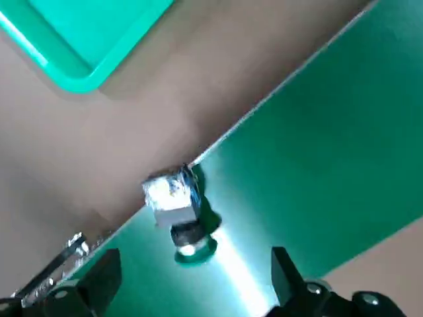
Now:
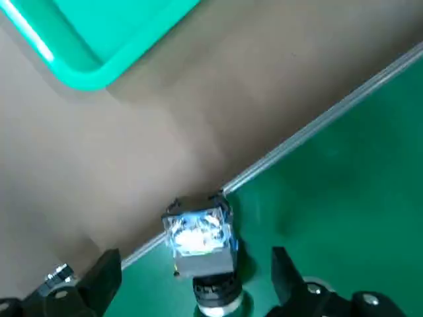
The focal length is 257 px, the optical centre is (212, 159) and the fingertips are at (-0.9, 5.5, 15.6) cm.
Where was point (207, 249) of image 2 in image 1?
[176, 205]
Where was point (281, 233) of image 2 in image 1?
[238, 191]
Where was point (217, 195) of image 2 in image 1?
[181, 166]
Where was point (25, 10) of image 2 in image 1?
[22, 26]
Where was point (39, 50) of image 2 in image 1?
[40, 62]
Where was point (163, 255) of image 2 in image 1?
[149, 215]
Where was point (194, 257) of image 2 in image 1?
[167, 212]
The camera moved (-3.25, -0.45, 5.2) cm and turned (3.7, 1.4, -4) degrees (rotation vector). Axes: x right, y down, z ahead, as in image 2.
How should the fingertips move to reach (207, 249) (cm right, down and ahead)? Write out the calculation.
Match in image 1: (176, 205)
Lens distortion: small
Corrected for the turn = (176, 205) rotated by (-3.7, -1.4, 4) degrees = (165, 220)
Parallax in x = 165 - 207 = -42 px
Pixels from centre = 165 - 212 = -47 px
Depth = (focal length × move right - pixels from centre × move ahead) / parallax = (257 × (-3.25) - (-47) × 5.2) / (-42) = (-835.25 - (-244.4)) / (-42) = -590.85 / (-42) = 14.1 cm
Right of the camera = (x - centre x) × depth / focal length = (207 - 212) × 14.1 / 257 = -0.3 cm
Down from the camera = (y - centre y) × depth / focal length = (249 - 159) × 14.1 / 257 = 4.9 cm
Offset = (right, down, depth) - fingertips = (-0.3, 4.9, 14.1) - (-0.9, 5.5, 15.6) = (0.6, -0.6, -1.5) cm
Would closing now pinch that exact spot? yes
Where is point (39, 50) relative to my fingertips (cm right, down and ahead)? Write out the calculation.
Match in image 1: (40, 62)
Lens distortion: small
Corrected for the turn = (40, 62) rotated by (-3.7, -1.4, 4) degrees = (42, 67)
Parallax in y = 67 - 50 = 17 px
Pixels from centre = 67 - 159 = -92 px
Depth = (focal length × move down - pixels from centre × move ahead) / parallax = (257 × (-0.45) - (-92) × 5.2) / 17 = (-115.65 - (-478.4)) / 17 = 362.75 / 17 = 21.3 cm
Right of the camera ≈ -14.5 cm
Down from the camera ≈ -9.2 cm
Offset = (right, down, depth) - fingertips = (-14.5, -9.2, 21.3) - (-0.9, 5.5, 15.6) = (-13.6, -14.7, 5.7) cm
Would closing now pinch that exact spot? no
